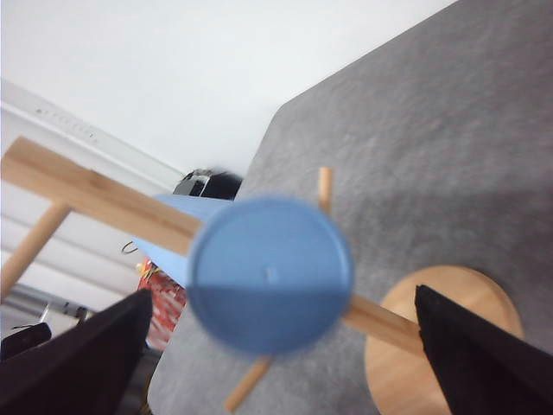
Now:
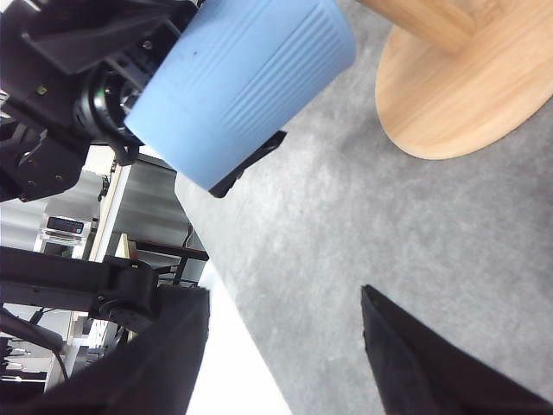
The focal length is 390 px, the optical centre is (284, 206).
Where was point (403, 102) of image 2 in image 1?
[390, 387]
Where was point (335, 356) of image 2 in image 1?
out of view
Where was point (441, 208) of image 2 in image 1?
out of view
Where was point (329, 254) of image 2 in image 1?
out of view
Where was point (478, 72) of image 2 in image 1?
hidden
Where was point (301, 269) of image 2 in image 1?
out of view
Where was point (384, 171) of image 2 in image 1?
out of view
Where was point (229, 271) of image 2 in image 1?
out of view
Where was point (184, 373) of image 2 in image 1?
on the gripper
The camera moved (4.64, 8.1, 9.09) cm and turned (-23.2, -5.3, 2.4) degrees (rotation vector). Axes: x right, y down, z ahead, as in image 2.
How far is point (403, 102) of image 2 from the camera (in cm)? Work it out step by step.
In image 1: (390, 387)
Lens distortion: small
With the camera's turn undone = (390, 387) rotated by (23.2, 5.3, -2.4) degrees = (422, 215)
Disparity in y = 215 - 102 = 113 px
Pixels from centre = 215 - 206 = 9 px
Depth = (focal length * move down - pixels from centre * move ahead) / disparity = (390 * 8.1 - 9 * 9.09) / 113 = (3159 - 81.81) / 113 = 3077.19 / 113 = 27.2 cm
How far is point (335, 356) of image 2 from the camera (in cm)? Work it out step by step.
In image 1: out of view, so can't triangulate
Estimated depth: about 29.0 cm
